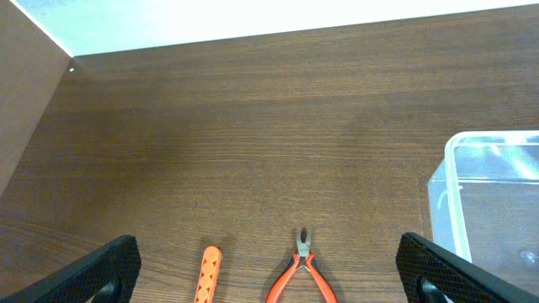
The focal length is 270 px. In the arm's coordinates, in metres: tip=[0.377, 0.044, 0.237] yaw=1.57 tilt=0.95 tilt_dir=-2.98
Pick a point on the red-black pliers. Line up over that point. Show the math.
Red-black pliers: at (300, 256)
Spot straight below the gripper: (314, 279)
Offset right in the picture ≈ -0.015 m
Offset up in the picture ≈ 0.024 m
Picture right, in the arm's axes = (cos(yaw), sin(yaw)) = (cos(1.57), sin(1.57)) = (0.001, 1.000)
Picture up, in the arm's axes = (-sin(yaw), cos(yaw)) = (-1.000, 0.001)
Move = offset right · picture right + offset up · picture up = -0.015 · (0.001, 1.000) + 0.024 · (-1.000, 0.001) = (-0.024, -0.015) m
Target = tip + move = (0.377, 0.044) + (-0.024, -0.015) = (0.353, 0.029) m
Distance to move = √((-0.024)² + (-0.015)²) = 0.028 m
Already lined up (within 0.02 m)? 0.028 ≥ 0.02, so no
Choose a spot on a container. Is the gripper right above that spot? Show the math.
Container: at (483, 183)
Spot straight below the gripper: (314, 279)
Offset right in the picture ≈ 0.202 m
Offset up in the picture ≈ 0.100 m
Picture right, in the arm's axes = (cos(yaw), sin(yaw)) = (cos(1.57), sin(1.57)) = (0.001, 1.000)
Picture up, in the arm's axes = (-sin(yaw), cos(yaw)) = (-1.000, 0.001)
Move = offset right · picture right + offset up · picture up = 0.202 · (0.001, 1.000) + 0.100 · (-1.000, 0.001) = (-0.100, 0.202) m
Target = tip + move = (0.377, 0.044) + (-0.100, 0.202) = (0.277, 0.246) m
Distance to move = √((-0.100)² + 0.202²) = 0.225 m
Lined up (within 0.02 m)? 0.225 ≥ 0.02, so no
